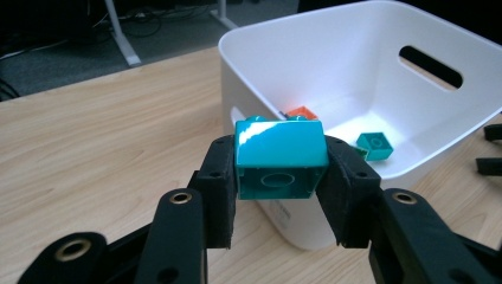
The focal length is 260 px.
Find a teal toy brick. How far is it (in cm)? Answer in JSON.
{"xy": [281, 157], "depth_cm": 8.9}
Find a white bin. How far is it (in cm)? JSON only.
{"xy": [355, 53], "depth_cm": 34.8}
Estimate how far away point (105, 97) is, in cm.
37.1
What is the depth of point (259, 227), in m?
0.267
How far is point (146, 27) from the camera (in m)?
1.792
